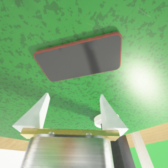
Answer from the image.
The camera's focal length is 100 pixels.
**Question:** Distance of point (116, 102) relative to the phone located at (81, 57) (m)? A rough figure will do.
**Answer:** 0.18 m

**Question:** Give the 3D distance separating point (78, 81) and point (66, 10). Report lengths in m. A rough figure will do.
**Answer:** 0.13 m

**Question:** How much more depth does the phone located at (81, 57) have than point (66, 10) (m)? A rough figure will do.
**Answer:** 0.04 m

**Question:** Is point (78, 81) more remote from the camera than point (148, 158)? (yes/no)
**Answer:** no

**Question:** Could you estimate how far point (109, 15) is from the camera (m)? A rough figure will do.
**Answer:** 0.13 m

**Question:** From point (116, 88), how far is point (27, 0) (m)? A rough figure will do.
**Answer:** 0.22 m

**Question:** how much further back is point (116, 102) compared to point (27, 0)
Report lengths in m. A rough figure will do.
**Answer:** 0.17 m

**Question:** the depth at point (116, 88) (m)? A rough figure will do.
**Answer:** 0.24 m

